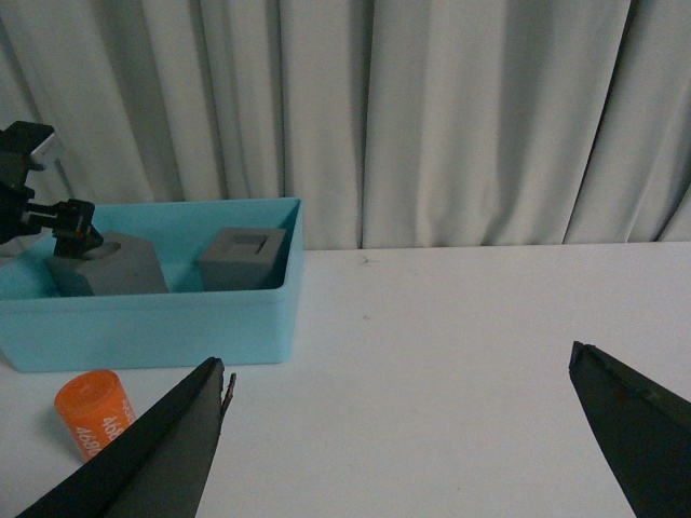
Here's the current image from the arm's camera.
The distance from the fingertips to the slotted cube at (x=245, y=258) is 425 millimetres.
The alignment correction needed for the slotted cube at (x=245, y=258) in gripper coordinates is 127 millimetres left and 178 millimetres down.
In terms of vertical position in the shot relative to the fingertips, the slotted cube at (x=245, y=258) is further up.
